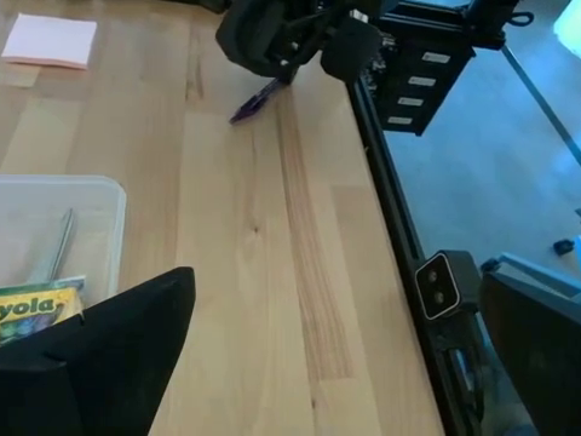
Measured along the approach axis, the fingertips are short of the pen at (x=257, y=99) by 13.7 inches.
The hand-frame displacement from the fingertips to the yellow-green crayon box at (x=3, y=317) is 7.1 inches to the left, 2.8 inches down and 3.6 inches forward.
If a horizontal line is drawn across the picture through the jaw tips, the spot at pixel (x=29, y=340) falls below it.
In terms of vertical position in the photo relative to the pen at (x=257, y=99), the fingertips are further down.
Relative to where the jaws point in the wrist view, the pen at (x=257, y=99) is 1.4 inches up.
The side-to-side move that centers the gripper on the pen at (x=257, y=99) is 2.4 inches to the left.
